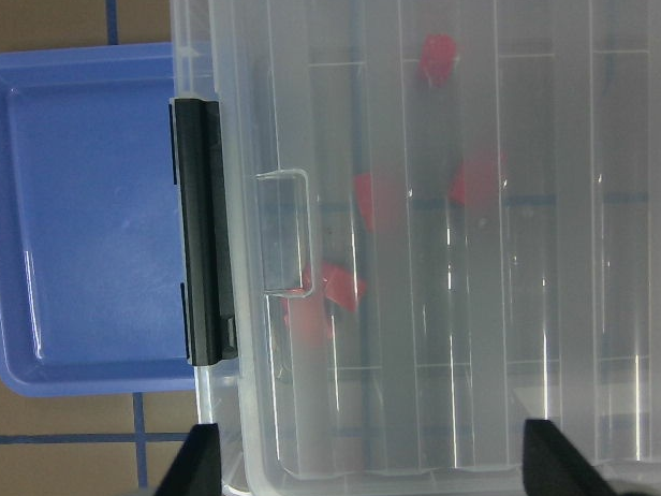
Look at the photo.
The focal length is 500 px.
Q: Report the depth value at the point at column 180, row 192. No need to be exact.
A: That's 32 cm.
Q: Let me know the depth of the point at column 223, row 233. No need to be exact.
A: I'd say 32 cm.
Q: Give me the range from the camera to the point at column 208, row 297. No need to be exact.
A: Approximately 32 cm.
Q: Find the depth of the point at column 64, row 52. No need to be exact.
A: I'd estimate 46 cm.
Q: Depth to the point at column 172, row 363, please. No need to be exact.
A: Depth: 51 cm.
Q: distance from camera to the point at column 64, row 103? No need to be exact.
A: 49 cm from the camera.
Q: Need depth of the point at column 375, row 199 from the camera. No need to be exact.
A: 28 cm.
